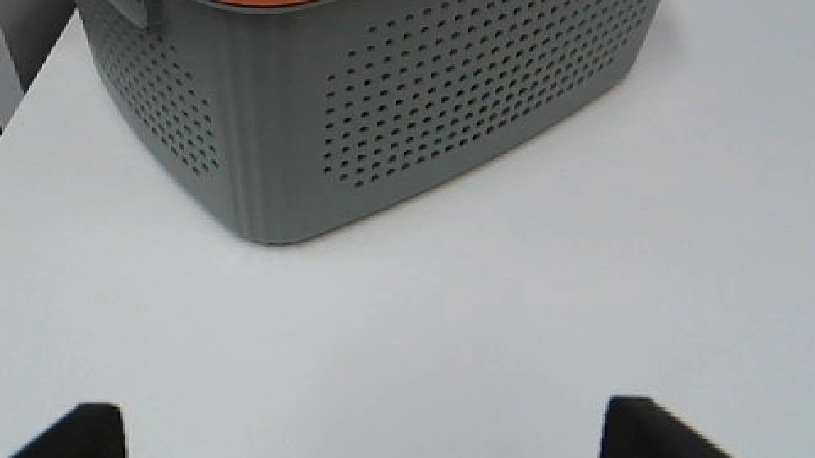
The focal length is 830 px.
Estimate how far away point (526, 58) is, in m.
0.472
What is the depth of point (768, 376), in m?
0.434
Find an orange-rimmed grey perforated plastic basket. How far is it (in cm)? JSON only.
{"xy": [465, 75], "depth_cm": 44.6}
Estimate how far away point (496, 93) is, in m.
0.477
